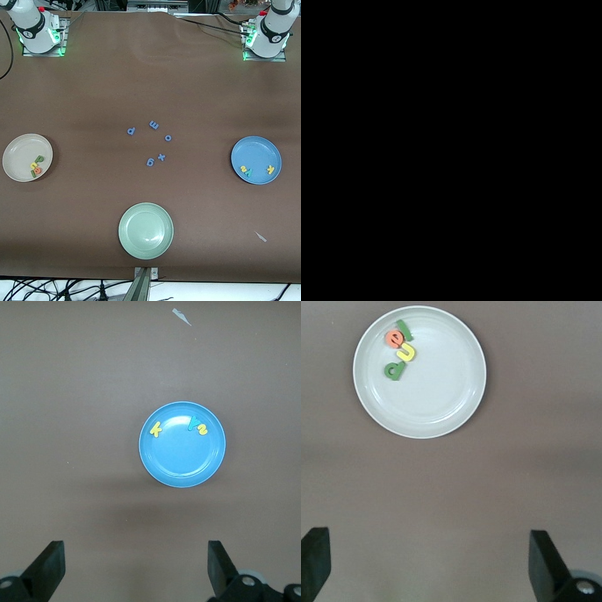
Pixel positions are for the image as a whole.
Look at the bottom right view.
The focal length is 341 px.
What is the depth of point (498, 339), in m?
0.512
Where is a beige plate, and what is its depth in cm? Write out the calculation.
Pixel: (442, 392)
Edge pixels: (352, 372), (486, 372)
Size in the image = 486 − 352 = 134 px
Real size ≈ 20.0 cm
Depth = focal length × real size / size in the image = 341 × 20.0 / 134 = 50.9 cm
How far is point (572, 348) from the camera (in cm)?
51.1
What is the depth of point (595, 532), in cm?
58.5
